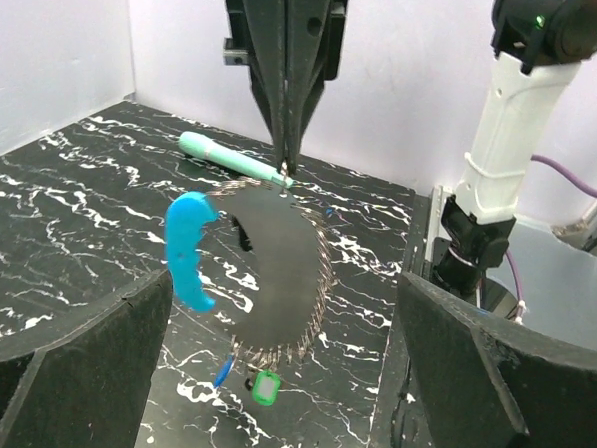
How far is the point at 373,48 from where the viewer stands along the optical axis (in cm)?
72.9

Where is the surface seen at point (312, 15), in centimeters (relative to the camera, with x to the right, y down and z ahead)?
(0.7, -11.0, 20.7)

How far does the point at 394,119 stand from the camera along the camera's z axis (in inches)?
30.92

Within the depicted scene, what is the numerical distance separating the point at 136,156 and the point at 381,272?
19.61 inches

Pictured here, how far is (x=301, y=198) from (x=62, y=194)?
0.397 metres

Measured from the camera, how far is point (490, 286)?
62.3cm

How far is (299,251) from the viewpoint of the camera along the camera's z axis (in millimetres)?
238

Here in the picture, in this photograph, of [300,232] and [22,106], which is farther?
[22,106]

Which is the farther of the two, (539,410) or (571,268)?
(571,268)

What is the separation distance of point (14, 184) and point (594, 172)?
100.4cm

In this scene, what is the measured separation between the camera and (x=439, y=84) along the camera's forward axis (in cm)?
72.6

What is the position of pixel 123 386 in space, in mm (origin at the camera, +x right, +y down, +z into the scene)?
(-48, 45, 104)

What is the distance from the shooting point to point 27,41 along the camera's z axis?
0.659 meters

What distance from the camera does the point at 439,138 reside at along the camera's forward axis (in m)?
0.780

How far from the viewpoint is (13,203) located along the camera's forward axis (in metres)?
0.575

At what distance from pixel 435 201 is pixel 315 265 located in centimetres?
62.8
